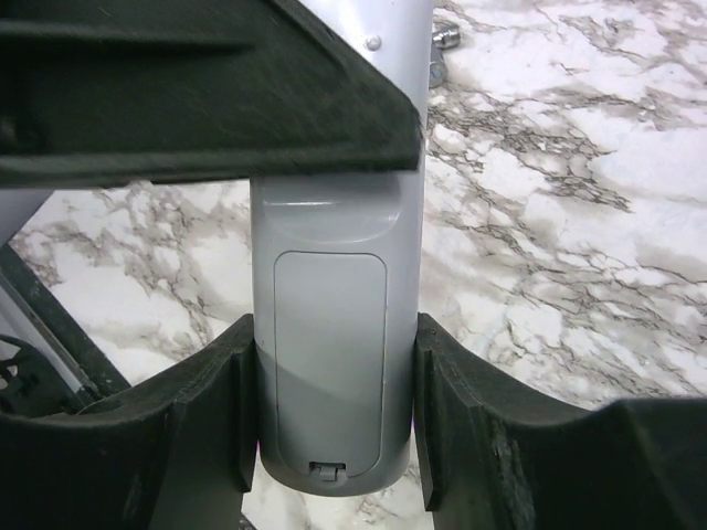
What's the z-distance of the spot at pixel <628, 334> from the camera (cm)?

roughly 31.3 centimetres

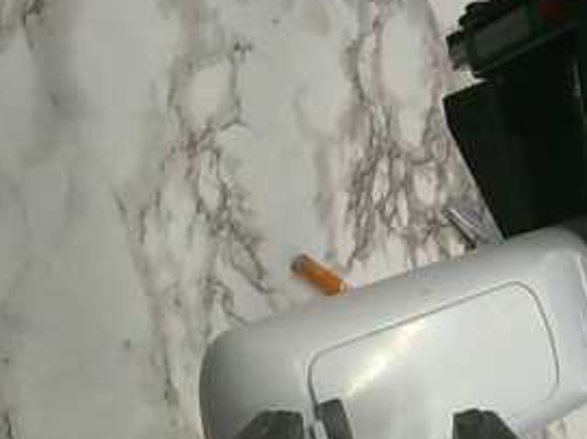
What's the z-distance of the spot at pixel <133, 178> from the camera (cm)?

roughly 41.2 centimetres

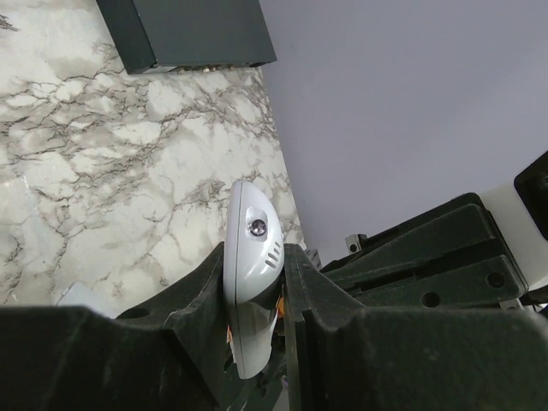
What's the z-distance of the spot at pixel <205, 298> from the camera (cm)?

roughly 8.5 centimetres

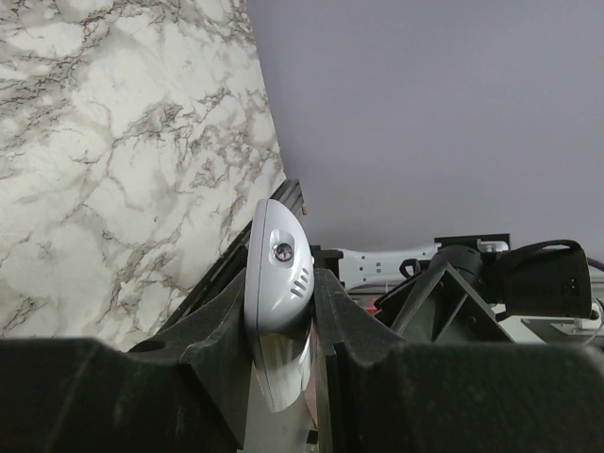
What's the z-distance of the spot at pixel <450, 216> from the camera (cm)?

roughly 79.4 centimetres

